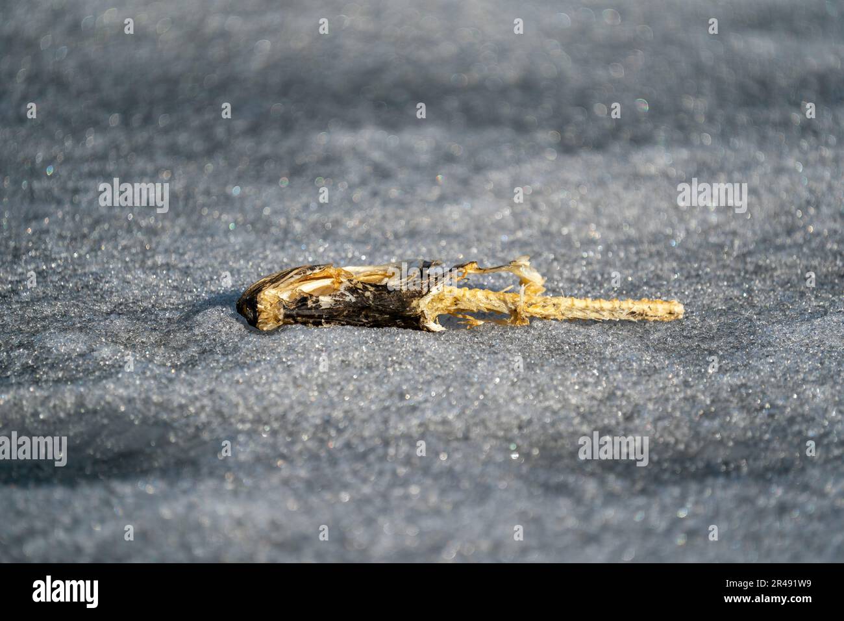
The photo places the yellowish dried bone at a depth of 62.3 cm.
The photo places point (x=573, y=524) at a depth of 54.2 cm.
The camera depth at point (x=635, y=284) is 71.8 cm.
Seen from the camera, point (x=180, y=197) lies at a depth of 79.6 cm.
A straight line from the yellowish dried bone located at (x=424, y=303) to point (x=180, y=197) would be 25.8 cm long.
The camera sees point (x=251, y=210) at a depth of 78.3 cm.
